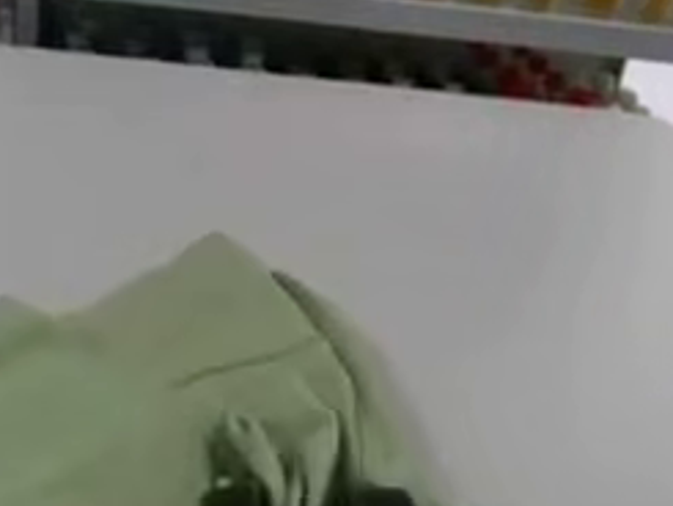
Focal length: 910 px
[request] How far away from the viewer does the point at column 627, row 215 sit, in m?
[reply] 0.458 m.
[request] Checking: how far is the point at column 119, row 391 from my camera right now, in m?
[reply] 0.257 m.
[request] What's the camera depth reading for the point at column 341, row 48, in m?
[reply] 1.331 m.
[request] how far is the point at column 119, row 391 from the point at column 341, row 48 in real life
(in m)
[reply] 1.126 m.
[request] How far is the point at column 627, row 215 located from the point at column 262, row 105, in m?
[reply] 0.197 m.
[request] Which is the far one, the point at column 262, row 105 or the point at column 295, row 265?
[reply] The point at column 262, row 105.
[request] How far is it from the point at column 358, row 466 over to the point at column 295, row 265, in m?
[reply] 0.111 m.
